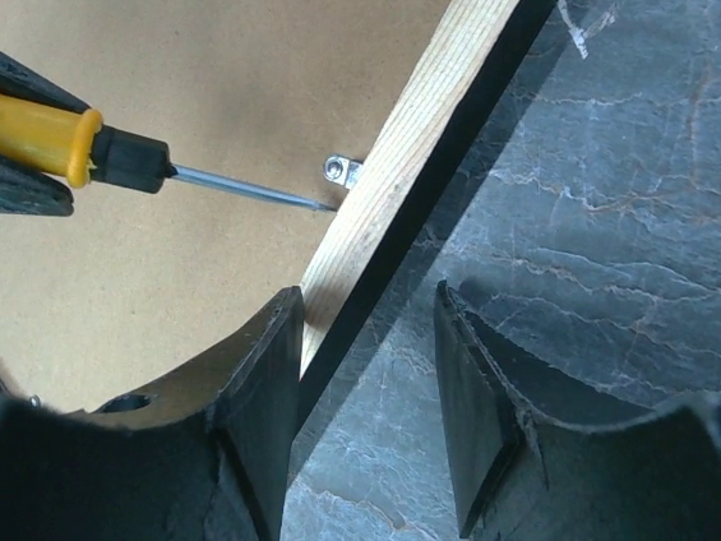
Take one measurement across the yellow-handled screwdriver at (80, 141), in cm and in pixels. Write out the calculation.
Physical size ≈ 1.7 cm
Opposite edges: (65, 179), (93, 109)
Apparent size = √((93 − 65)² + (179 − 109)²) = 75 px
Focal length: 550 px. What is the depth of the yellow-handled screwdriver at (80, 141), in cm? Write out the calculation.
Distance from the camera = focal length × physical size ÷ apparent size = 550 × 1.7 ÷ 75 = 12.5 cm
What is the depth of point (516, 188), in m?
0.142
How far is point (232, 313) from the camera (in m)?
0.182
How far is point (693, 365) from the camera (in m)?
0.123
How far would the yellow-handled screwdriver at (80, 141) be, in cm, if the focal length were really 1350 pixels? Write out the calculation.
Distance from the camera = focal length × physical size ÷ apparent size = 1350 × 1.7 ÷ 75 = 30.6 cm
